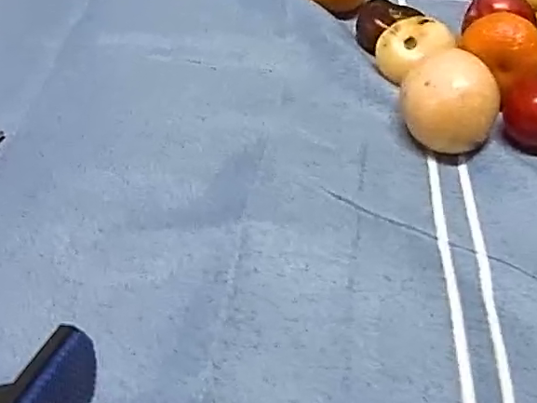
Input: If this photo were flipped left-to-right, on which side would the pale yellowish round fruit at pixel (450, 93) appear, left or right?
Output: left
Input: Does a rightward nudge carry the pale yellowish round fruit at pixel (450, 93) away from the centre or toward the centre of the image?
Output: away from the centre
